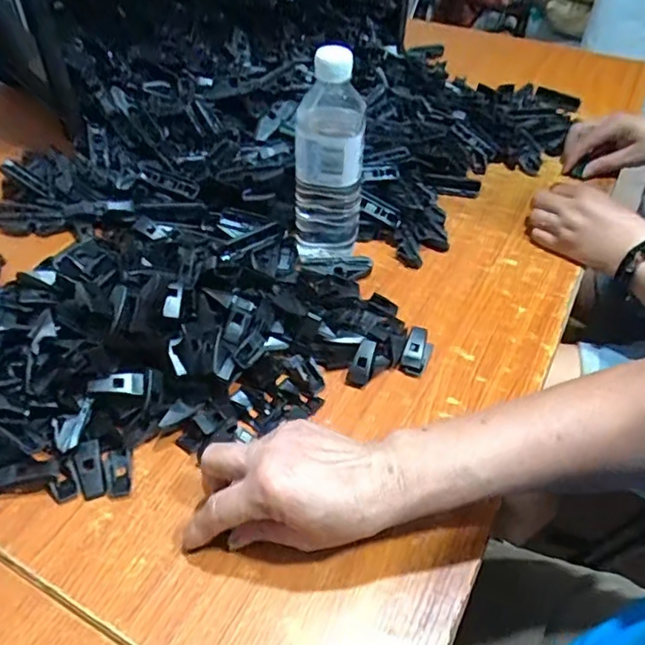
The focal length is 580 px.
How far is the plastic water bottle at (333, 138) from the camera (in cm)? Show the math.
Endpoints: (329, 44), (329, 257)
Physical span ≈ 20.5 cm
Span in pixels = 257 - 44 = 213 px
Distance = focal length × physical span / span in pixels = 580 × 20.5 / 213 = 55.8 cm
